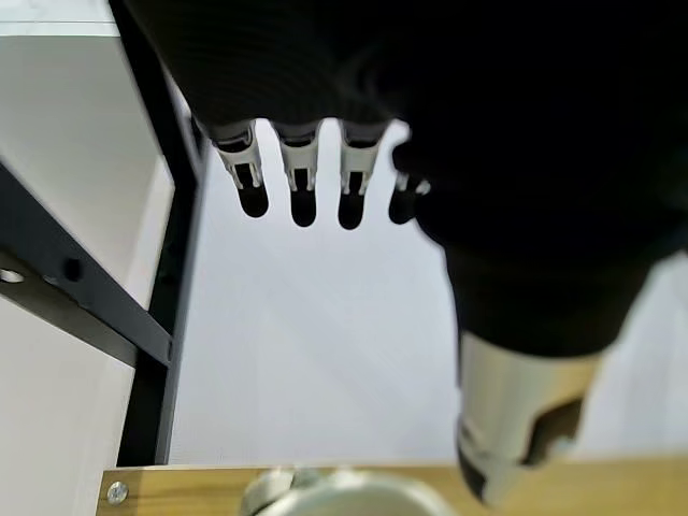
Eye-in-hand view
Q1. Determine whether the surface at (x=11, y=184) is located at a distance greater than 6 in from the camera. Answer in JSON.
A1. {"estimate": false}

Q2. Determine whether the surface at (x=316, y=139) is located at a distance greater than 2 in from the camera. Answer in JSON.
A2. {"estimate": true}

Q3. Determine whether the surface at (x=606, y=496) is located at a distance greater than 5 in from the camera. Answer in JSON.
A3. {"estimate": true}

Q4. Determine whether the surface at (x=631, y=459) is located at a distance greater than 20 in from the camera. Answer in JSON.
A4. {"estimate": false}

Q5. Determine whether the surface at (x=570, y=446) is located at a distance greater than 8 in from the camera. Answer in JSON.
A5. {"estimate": true}

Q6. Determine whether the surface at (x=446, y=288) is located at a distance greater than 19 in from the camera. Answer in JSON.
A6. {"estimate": false}

